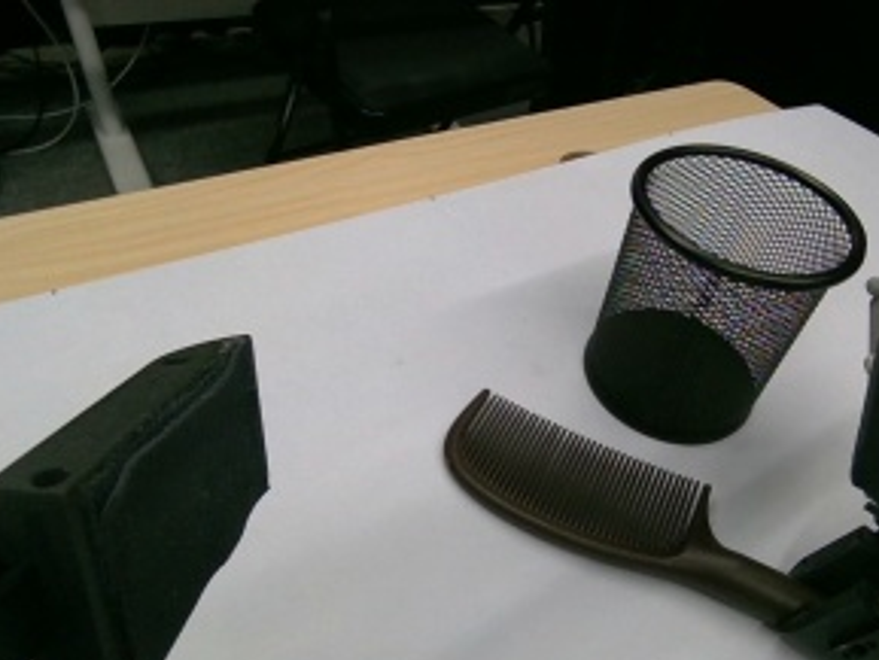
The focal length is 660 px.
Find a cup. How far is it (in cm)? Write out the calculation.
Position in the image: (743, 241)
Edges: (608, 406), (787, 164)
Apparent span = √((787 − 608)² + (406 − 164)²) = 301 px
Physical span ≈ 12.7 cm
Depth = focal length × physical span / apparent span = 660 × 12.7 / 301 = 27.8 cm
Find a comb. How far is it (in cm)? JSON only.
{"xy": [621, 509], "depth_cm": 26.1}
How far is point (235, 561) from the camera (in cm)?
22.9
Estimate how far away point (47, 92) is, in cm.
153.8
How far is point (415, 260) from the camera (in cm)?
35.5
